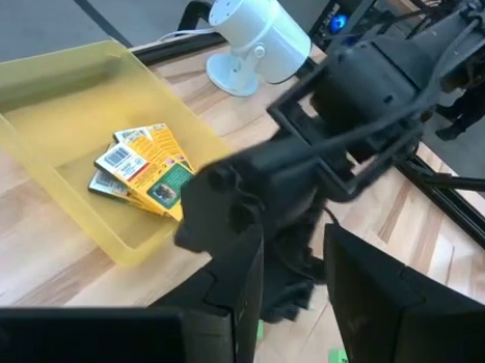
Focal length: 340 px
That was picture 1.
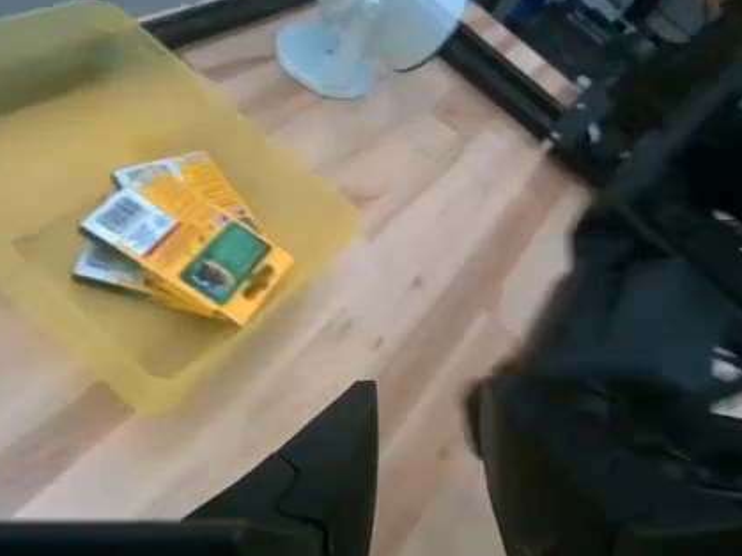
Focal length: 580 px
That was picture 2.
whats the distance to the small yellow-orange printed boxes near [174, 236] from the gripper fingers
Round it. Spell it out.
thirty-one centimetres

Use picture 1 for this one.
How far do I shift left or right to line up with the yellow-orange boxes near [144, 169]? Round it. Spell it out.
sixteen centimetres left

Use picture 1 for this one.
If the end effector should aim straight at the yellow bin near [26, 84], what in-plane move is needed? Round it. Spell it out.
twenty-nine centimetres left / three centimetres up

